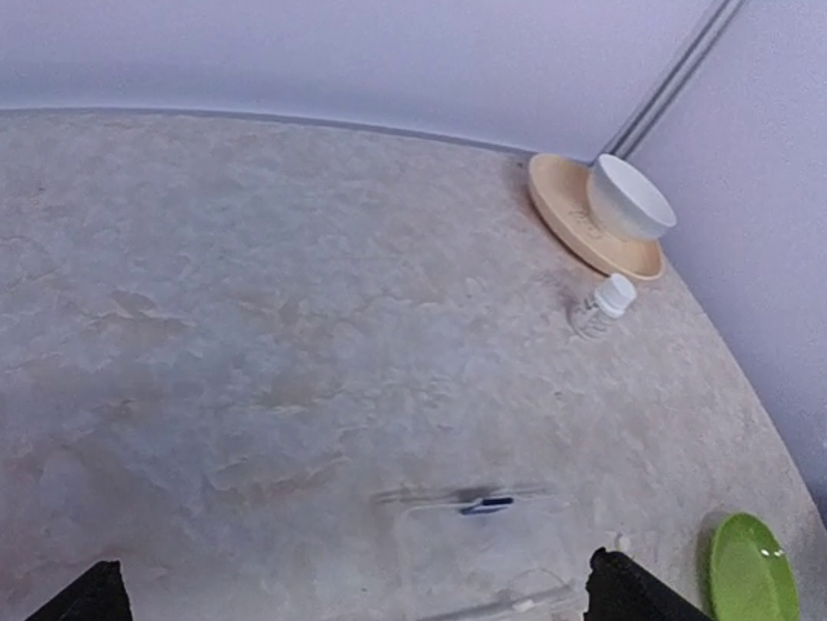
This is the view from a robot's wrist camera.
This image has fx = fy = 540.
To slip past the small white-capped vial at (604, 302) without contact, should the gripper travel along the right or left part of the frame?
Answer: left
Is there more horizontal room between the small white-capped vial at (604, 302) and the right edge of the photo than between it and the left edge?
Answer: no
